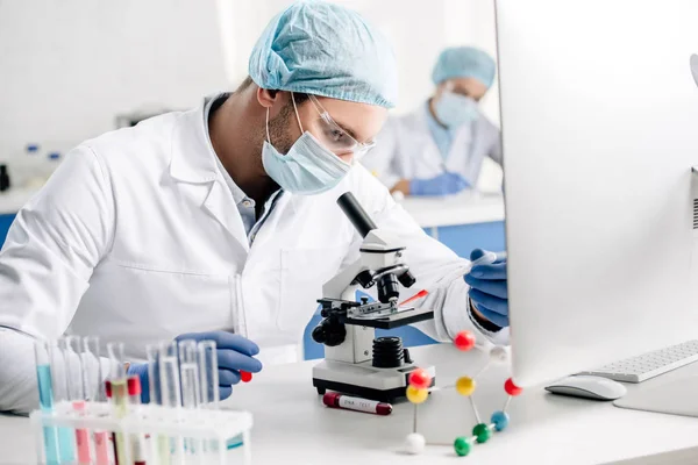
1. At what distance from the camera does the test tube at x=62, y=398 appear?
Somewhere near 1.53 metres.
2. At what distance from the camera does the computer mouse at x=588, y=387 appear?
Somewhere near 1.79 metres.
3. At what distance from the camera does the blue latex glove at x=227, y=360 appear?
Somewhere near 1.75 metres.
4. At what distance from the camera does the microscope at x=362, y=317 appear?
Somewhere near 1.81 metres.
5. At what distance from the camera does the molecular model at x=463, y=390 appear?
Somewhere near 1.64 metres.
6. At what distance from the camera does the surface at x=20, y=260 appear?
Somewhere near 1.89 metres.
